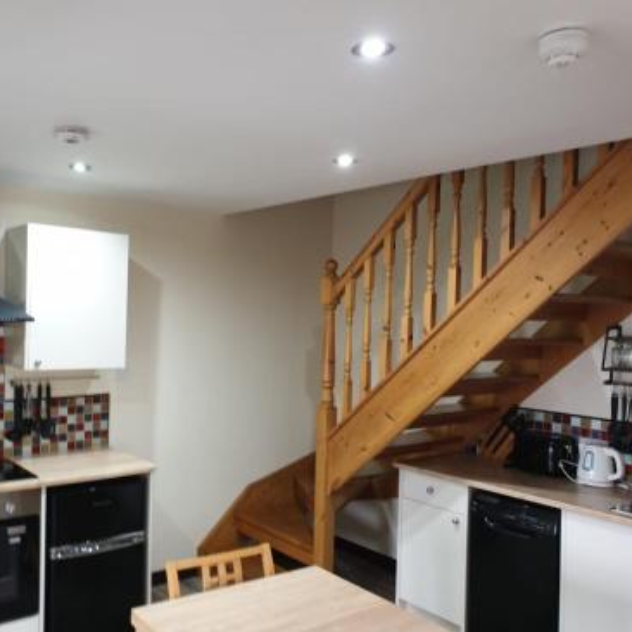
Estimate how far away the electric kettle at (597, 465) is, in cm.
305.5
